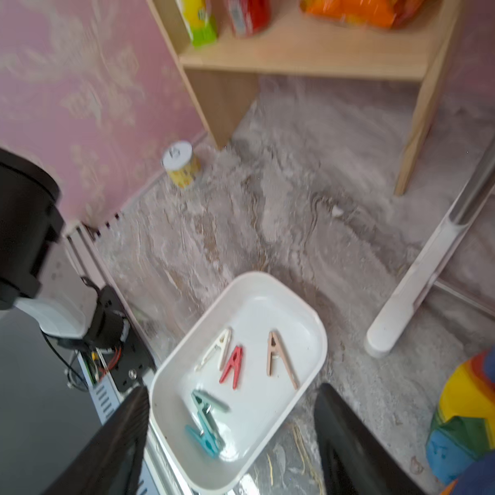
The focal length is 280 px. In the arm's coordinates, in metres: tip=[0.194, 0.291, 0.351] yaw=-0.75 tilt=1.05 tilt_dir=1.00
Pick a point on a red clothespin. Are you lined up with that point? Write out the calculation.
Red clothespin: pixel (234, 363)
Going straight down, the gripper lands at: (304, 423)
Offset right in the picture ~ -0.094 m
Offset up in the picture ~ 0.071 m
Picture right, in the arm's axes = (cos(yaw), sin(yaw)) = (cos(-0.75), sin(-0.75)) = (0.732, -0.682)
Picture up, in the arm's axes = (-sin(yaw), cos(yaw)) = (0.682, 0.732)
Move = offset right * picture right + offset up * picture up = -0.094 * (0.732, -0.682) + 0.071 * (0.682, 0.732) = (-0.020, 0.116) m
Goal = tip + move = (0.194, 0.291) + (-0.020, 0.116) = (0.174, 0.407) m
Length of the move = sqrt((-0.020)**2 + 0.116**2) = 0.118 m
Lined up (within 0.02 m)? 0.118 >= 0.02, so no
